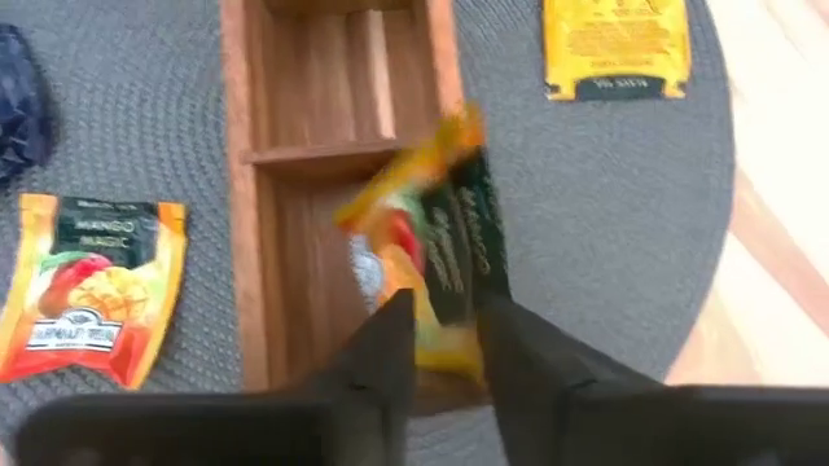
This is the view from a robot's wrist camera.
Prompt: How far should the end effector advance along its axis to be level with the yellow-orange sachet at pixel <428, 246> in mm? Leave out the unit.
Response: 21

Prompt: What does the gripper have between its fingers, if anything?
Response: It is holding a colourful sachet with orange, yellow and dark green on it.

Prompt: Which horizontal and vertical shift centers the end effector on the yellow-orange sachet at pixel <428, 246> in mm? Leave out the unit. Positive means right and up.
Response: [-5, +8]

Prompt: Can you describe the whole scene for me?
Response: A dark gripper is over a wooden box with compartments, which sits on a grey textured mat. Colourful sachets lie on either side of the box, and a dark blue object is partly visible at the left edge. Light-coloured wood shows on the right beyond the mat's curved edge.

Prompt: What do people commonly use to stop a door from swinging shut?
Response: A doorstop

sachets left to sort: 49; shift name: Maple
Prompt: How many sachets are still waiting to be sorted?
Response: 49 sachets

